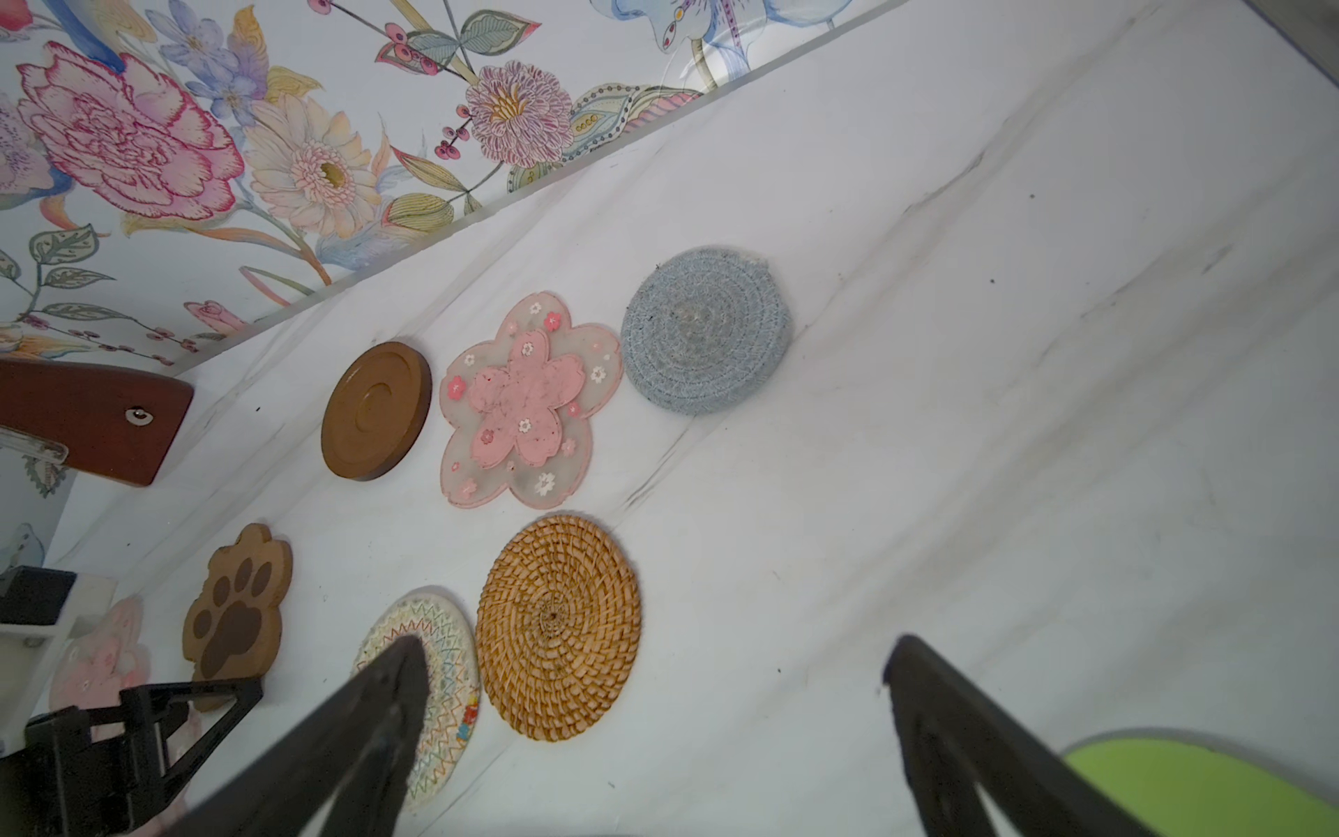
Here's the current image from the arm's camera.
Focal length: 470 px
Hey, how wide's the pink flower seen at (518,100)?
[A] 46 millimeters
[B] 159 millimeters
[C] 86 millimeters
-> C
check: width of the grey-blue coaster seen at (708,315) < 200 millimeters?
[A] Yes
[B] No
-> A
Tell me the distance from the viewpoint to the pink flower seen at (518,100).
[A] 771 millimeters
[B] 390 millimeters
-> B
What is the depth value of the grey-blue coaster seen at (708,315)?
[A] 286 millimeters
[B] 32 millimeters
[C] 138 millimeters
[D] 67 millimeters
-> A
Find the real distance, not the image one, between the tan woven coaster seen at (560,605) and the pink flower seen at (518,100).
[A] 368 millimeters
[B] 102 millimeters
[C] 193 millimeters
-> A
